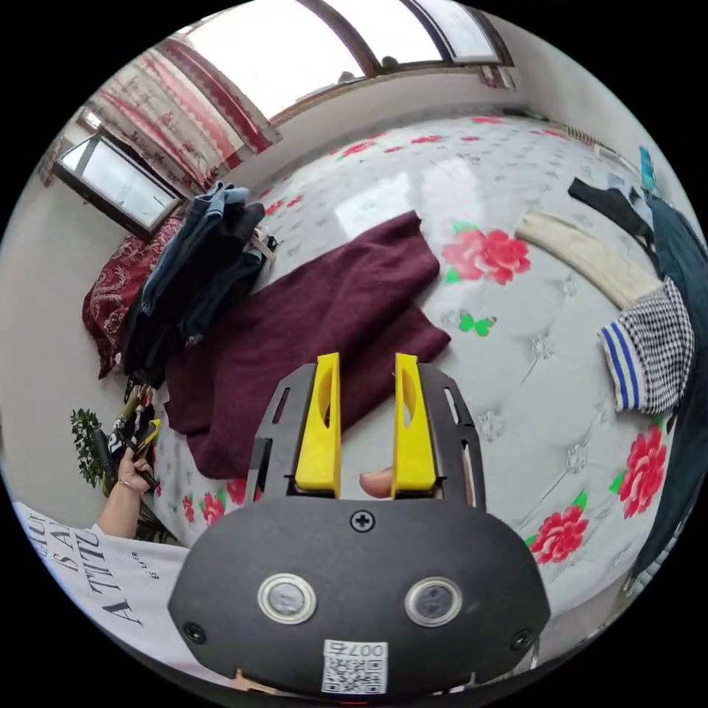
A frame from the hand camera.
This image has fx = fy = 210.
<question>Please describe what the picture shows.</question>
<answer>A gripper with yellow-tipped jaws is held over a floral-patterned surface on which a burgundy garment lies between a pile of dark clothes and several other garments, with a window in the background.</answer>
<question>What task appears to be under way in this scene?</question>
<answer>Folding or sorting clothes</answer>
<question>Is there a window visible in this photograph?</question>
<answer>Yes, a window is visible in the photograph.</answer>
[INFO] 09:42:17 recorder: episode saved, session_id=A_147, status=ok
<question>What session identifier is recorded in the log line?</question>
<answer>A_147</answer>
<question>Distance between the spot at (266,222) and the burgundy sweater near (310,324) please
Report lengths in centimeters. Tell me briefly.</question>
<answer>About 72 cm, straight-line.</answer>
